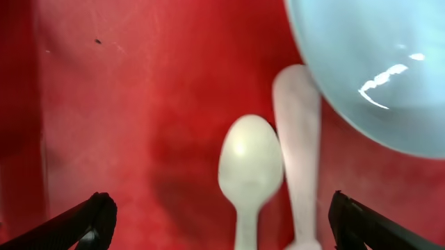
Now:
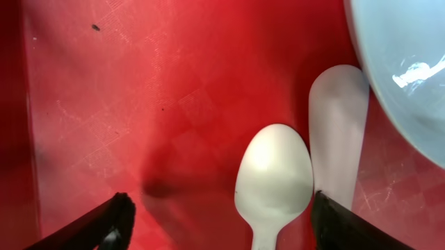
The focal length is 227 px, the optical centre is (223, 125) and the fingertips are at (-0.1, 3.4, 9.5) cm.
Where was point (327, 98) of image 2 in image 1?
[286, 92]
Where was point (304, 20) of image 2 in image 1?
[262, 29]
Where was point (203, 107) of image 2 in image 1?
[187, 102]
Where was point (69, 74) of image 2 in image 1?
[75, 80]
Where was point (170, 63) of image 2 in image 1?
[159, 67]
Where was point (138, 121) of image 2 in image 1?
[134, 116]
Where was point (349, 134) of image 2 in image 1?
[307, 121]
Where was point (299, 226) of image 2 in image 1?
[275, 203]
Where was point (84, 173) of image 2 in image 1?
[87, 165]
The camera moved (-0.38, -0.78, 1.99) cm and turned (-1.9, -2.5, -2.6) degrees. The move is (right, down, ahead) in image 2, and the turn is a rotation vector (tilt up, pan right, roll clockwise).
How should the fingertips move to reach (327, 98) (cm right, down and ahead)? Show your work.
Match in image 1: (286, 92)
Lens distortion: small
With the camera's turn undone = (286, 92) rotated by (1.9, 2.5, 2.6) degrees = (299, 87)
Parallax in x = 299 − 327 = -28 px
Pixels from centre = 299 − 223 = 76 px
Depth = (focal length × move right − pixels from centre × move ahead) / parallax = (227 × (-0.38) − 76 × 1.99) / (-28) = (-86.26 − 151.24) / (-28) = -237.5 / (-28) = 8.5 cm
Right of the camera = (x − centre x) × depth / focal length = (327 − 223) × 8.5 / 227 = 3.9 cm
Down from the camera = (y − centre y) × depth / focal length = (98 − 125) × 8.5 / 227 = -1.0 cm
From the fingertips = (right, down, depth) − fingertips = (3.9, -1.0, 8.5) − (-0.1, 3.4, 9.5) = (4.0, -4.4, -1.0) cm
Would closing now pinch that exact spot? no
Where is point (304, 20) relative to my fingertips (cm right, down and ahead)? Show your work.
Match in image 1: (262, 29)
Lens distortion: small
With the camera's turn undone = (262, 29) rotated by (1.9, 2.5, 2.6) degrees = (278, 21)
Parallax in x = 278 − 304 = -26 px
Pixels from centre = 278 − 223 = 55 px
Depth = (focal length × move right − pixels from centre × move ahead) / parallax = (227 × (-0.38) − 55 × 1.99) / (-26) = (-86.26 − 109.45) / (-26) = -195.71 / (-26) = 7.5 cm
Right of the camera = (x − centre x) × depth / focal length = (304 − 223) × 7.5 / 227 = 2.7 cm
Down from the camera = (y − centre y) × depth / focal length = (20 − 125) × 7.5 / 227 = -3.5 cm
From the fingertips = (right, down, depth) − fingertips = (2.7, -3.5, 7.5) − (-0.1, 3.4, 9.5) = (2.8, -6.9, -2.0) cm
Would closing now pinch that exact spot? no
